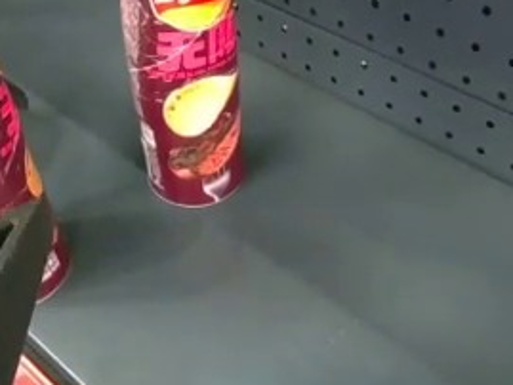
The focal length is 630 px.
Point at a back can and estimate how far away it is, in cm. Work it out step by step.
Pixel: (185, 54)
Edges: (127, 54), (238, 48)
Size in pixels = √((238 - 127)² + (54 - 48)²) = 111 px
Physical size ≈ 5.8 cm
Distance = focal length · physical size / size in pixels = 630 · 5.8 / 111 = 32.9 cm
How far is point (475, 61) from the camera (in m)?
0.38
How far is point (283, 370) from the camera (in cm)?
33.0
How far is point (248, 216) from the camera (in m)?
0.40
